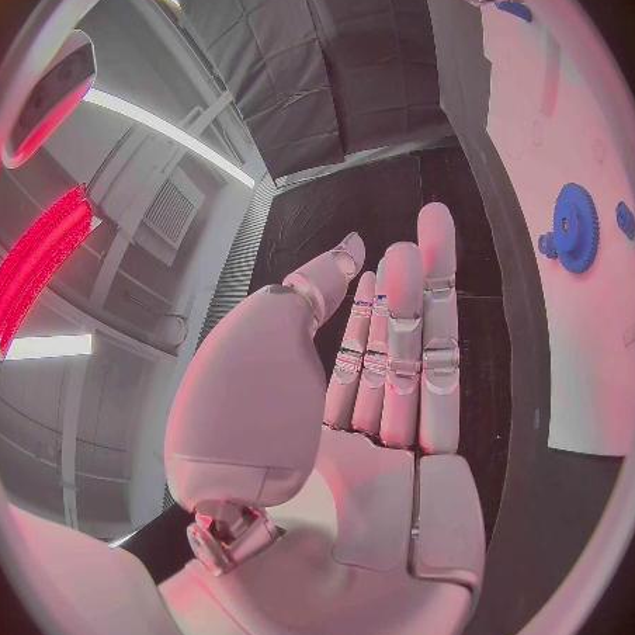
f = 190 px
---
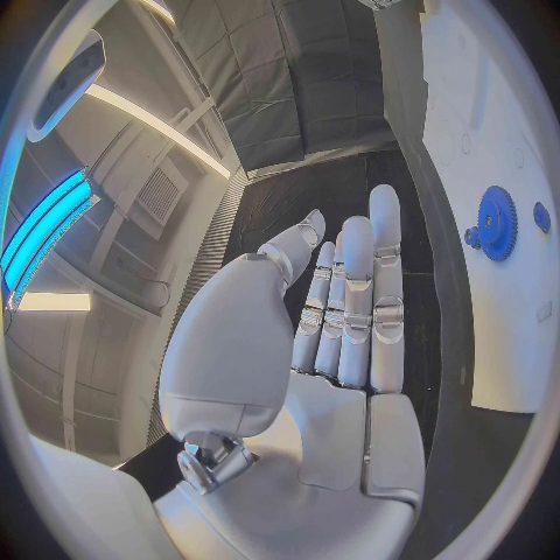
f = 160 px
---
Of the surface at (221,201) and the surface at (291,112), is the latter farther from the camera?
no
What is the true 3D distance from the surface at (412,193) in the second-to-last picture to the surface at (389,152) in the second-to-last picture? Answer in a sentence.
The surface at (412,193) in the second-to-last picture and the surface at (389,152) in the second-to-last picture are 0.387 m apart.
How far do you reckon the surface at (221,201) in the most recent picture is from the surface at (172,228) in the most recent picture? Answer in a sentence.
The vector from the surface at (221,201) in the most recent picture to the surface at (172,228) in the most recent picture has a length of 0.705 m.
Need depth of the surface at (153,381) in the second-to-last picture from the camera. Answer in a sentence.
The surface at (153,381) in the second-to-last picture lies at roughly 1.232 m from the camera.
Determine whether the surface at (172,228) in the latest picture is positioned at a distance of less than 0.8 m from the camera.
no
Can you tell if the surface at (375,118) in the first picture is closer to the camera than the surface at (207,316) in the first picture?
yes
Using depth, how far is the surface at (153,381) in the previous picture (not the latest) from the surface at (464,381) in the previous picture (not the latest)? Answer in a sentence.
distance from the surface at (153,381) in the previous picture (not the latest) to the surface at (464,381) in the previous picture (not the latest) is roughly 2.060 m
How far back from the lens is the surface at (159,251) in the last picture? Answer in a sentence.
The image puts the surface at (159,251) in the last picture at a depth of 1.523 m.
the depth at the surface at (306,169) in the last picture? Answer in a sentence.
From where the picture was taken, the surface at (306,169) in the last picture is about 1.136 m away.
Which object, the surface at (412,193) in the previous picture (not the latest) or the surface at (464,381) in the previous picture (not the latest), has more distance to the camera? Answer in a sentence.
In terms of distance to the camera, between the surface at (412,193) in the previous picture (not the latest) and the surface at (464,381) in the previous picture (not the latest) the larger belongs to the surface at (412,193) in the previous picture (not the latest).
